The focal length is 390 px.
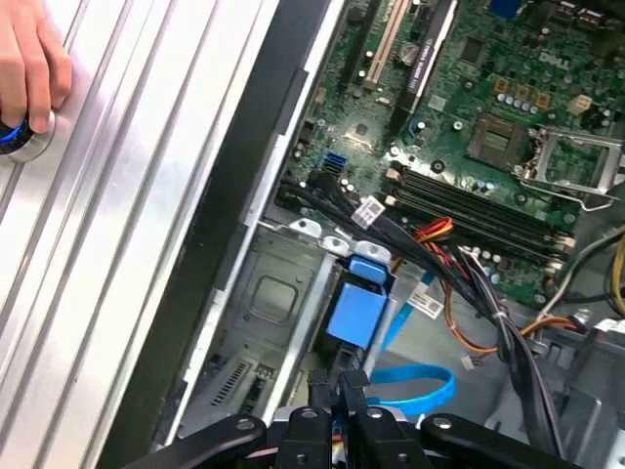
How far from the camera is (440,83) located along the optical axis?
32.8 centimetres

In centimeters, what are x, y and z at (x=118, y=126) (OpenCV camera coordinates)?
(-17.5, -10.3, 35.2)

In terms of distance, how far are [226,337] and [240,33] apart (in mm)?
274

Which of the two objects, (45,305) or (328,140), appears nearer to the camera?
(328,140)

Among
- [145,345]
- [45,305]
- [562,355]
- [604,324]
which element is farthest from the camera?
[45,305]

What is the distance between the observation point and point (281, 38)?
0.172m

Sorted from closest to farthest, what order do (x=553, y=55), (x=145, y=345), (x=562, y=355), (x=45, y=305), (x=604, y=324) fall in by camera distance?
(x=145, y=345) < (x=604, y=324) < (x=562, y=355) < (x=553, y=55) < (x=45, y=305)

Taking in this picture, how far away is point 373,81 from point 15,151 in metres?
0.318

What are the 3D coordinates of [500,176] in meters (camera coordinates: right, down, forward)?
(0.160, -0.053, 0.325)

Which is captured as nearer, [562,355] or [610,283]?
[562,355]

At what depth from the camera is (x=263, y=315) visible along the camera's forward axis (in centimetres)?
33.8

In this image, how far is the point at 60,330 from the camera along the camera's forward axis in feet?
1.144

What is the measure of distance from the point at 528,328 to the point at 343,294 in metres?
0.199

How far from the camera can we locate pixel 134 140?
351 millimetres

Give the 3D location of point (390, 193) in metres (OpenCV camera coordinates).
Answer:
(0.064, -0.036, 0.309)

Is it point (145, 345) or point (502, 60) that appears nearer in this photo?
point (145, 345)

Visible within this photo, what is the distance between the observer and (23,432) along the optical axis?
347 mm

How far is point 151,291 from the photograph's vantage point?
0.348 meters

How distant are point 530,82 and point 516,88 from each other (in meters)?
0.013

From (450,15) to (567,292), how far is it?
0.774ft

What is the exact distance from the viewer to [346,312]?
0.609 ft

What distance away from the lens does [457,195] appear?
12.50 inches

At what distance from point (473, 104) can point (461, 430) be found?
29.5 centimetres
